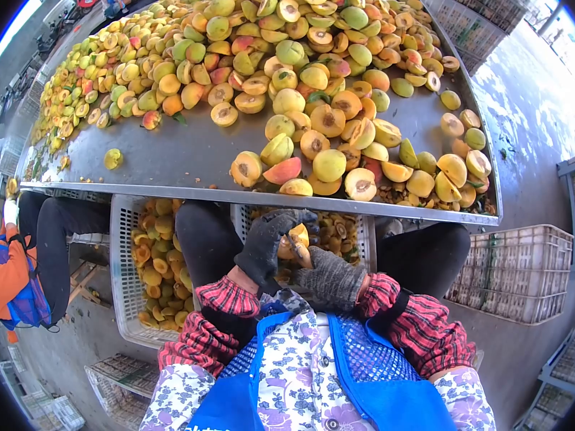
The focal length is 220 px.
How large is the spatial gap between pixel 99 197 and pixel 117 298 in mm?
519

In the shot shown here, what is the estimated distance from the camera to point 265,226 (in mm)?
312

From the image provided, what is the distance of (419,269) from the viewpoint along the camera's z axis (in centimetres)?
44.2

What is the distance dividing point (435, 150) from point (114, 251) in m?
0.99

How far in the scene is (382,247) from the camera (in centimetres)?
69.0

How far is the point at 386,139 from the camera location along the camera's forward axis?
379 millimetres

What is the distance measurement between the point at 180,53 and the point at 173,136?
8.66 inches

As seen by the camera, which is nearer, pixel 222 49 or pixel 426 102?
pixel 222 49

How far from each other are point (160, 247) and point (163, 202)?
14.5cm

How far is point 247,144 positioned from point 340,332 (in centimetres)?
39.9

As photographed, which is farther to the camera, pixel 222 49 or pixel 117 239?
pixel 117 239

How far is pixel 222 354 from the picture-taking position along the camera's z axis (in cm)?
28.5

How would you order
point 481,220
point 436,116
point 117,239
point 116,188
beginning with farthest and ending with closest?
point 117,239 → point 436,116 → point 116,188 → point 481,220

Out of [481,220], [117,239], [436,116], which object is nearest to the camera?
[481,220]

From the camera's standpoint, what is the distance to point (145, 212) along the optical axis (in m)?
0.74

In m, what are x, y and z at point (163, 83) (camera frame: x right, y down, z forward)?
(-0.312, -0.326, 0.417)

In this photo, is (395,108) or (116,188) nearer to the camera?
(116,188)

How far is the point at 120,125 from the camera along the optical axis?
0.50 metres

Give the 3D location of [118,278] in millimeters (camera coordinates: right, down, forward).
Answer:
(-579, 217, 570)

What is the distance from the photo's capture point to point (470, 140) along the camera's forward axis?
0.39 m

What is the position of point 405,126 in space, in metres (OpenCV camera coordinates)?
(0.280, -0.211, 0.443)

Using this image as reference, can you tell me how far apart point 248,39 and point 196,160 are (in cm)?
31.7

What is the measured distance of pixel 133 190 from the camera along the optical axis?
1.302ft
